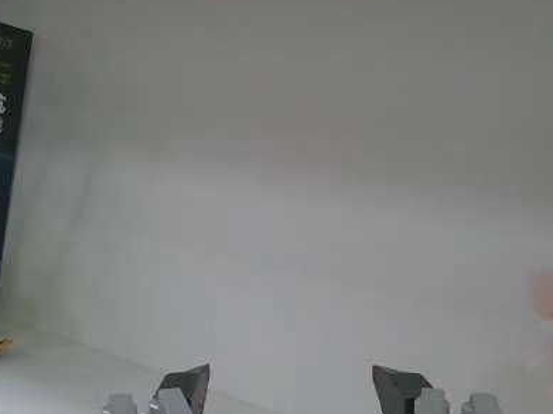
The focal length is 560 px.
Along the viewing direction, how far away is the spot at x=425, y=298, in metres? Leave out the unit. 0.344
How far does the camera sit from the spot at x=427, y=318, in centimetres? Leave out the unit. 34.3
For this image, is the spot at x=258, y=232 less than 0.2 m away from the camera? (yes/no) no
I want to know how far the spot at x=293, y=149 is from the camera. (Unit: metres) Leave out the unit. 0.393
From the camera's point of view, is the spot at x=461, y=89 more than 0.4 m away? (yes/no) no
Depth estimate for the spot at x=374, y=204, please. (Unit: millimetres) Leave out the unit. 364
